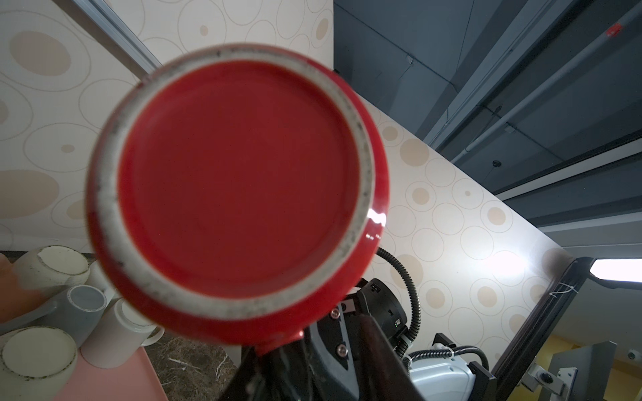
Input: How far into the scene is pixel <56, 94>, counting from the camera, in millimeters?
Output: The camera is 361 mm from pixel <56, 94>.
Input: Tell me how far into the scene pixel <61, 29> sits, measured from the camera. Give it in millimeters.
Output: It's about 323 mm away.
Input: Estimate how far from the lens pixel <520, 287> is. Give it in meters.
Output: 0.701 m from the camera.
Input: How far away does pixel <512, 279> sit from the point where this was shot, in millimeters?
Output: 708 mm from the camera.
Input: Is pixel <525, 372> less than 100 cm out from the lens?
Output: yes
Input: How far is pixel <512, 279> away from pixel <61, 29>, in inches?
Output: I get 45.4 in.
